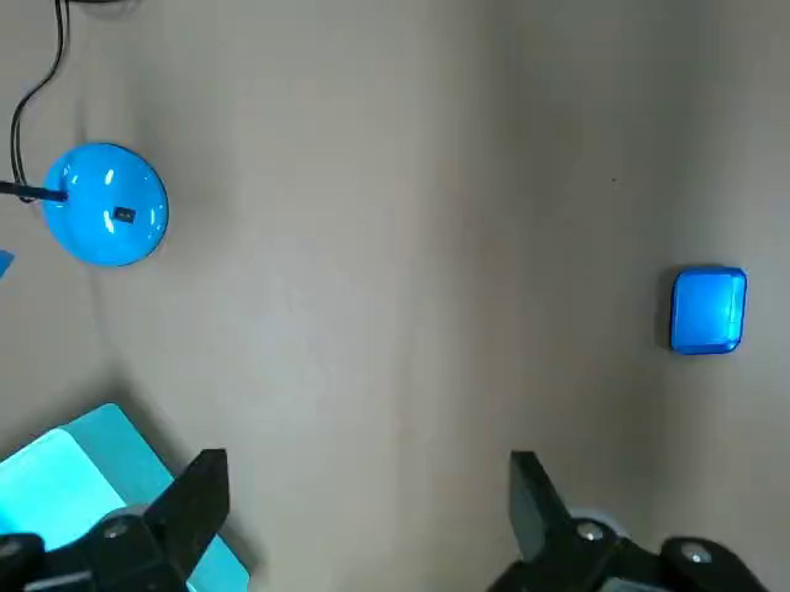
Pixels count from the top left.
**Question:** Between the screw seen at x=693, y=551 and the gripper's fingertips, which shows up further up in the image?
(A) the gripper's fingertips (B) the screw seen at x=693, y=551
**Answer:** A

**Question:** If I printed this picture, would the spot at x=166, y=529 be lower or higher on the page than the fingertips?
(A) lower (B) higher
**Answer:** A

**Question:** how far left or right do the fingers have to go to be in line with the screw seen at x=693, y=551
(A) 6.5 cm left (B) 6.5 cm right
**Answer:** B

